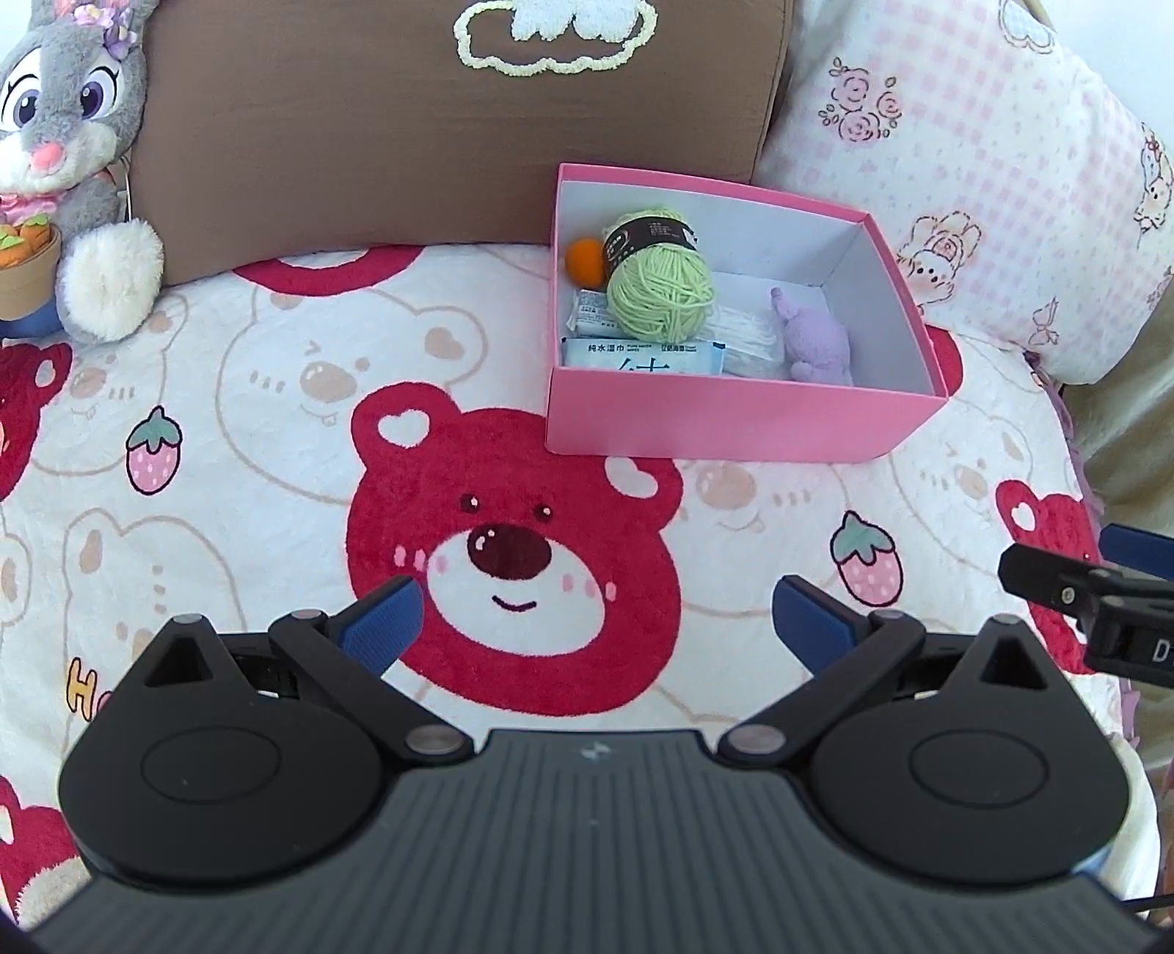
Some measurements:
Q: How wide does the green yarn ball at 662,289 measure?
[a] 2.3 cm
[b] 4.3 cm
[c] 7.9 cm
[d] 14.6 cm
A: [c] 7.9 cm
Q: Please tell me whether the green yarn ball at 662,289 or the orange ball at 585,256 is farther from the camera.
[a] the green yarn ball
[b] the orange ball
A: [b] the orange ball
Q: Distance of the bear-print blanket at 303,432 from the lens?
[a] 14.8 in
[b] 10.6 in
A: [a] 14.8 in
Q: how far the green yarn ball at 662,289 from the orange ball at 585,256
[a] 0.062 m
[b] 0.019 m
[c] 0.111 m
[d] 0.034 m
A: [c] 0.111 m
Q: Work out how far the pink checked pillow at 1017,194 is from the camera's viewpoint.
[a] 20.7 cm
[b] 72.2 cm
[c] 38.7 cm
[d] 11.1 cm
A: [c] 38.7 cm
